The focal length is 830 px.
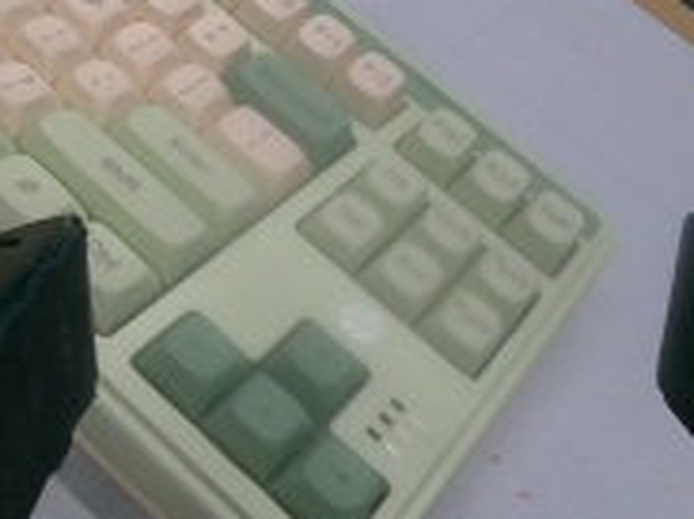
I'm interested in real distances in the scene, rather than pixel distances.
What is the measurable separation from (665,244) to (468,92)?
3.71 inches

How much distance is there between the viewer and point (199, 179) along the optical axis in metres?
0.20

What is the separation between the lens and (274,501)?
0.16 meters

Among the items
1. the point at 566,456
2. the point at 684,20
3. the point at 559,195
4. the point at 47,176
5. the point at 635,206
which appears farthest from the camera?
the point at 684,20

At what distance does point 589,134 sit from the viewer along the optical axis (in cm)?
34.1

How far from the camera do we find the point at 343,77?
0.777 ft

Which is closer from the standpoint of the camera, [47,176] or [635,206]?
[47,176]

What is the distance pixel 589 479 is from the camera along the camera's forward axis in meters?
0.23

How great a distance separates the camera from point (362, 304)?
20.1 centimetres

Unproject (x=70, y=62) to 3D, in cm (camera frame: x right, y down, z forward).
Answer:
(-7.1, -5.0, 20.6)

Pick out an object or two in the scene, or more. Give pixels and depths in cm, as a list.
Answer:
- arrow keys (271, 403): 16.9 cm

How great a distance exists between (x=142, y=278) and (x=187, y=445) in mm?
37

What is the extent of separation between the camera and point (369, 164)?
0.22 meters

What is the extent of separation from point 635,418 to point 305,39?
149 millimetres

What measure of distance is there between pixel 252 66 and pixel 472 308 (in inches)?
3.48

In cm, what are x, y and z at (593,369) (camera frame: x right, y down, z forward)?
(7.6, 3.4, 25.8)

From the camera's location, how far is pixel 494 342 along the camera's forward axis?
203 mm

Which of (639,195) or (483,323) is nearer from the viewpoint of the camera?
(483,323)
